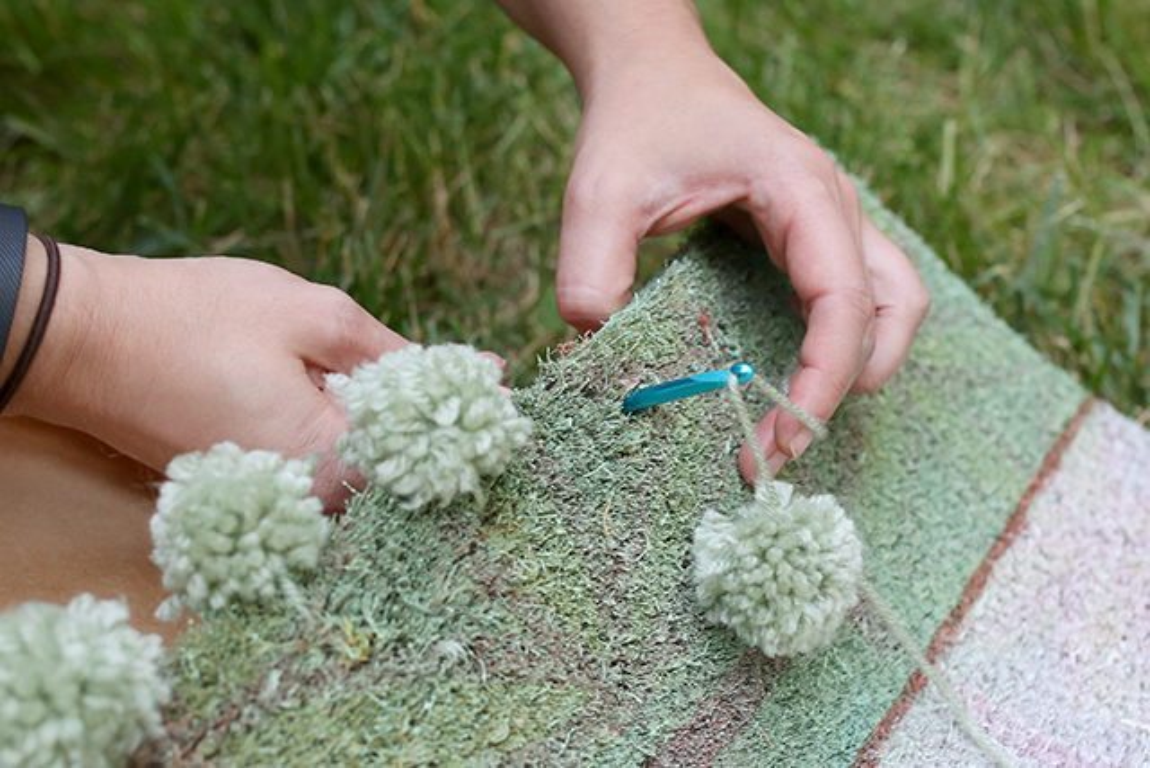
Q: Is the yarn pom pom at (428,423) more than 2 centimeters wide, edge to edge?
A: yes
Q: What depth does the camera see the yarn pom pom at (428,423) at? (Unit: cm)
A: 58.7
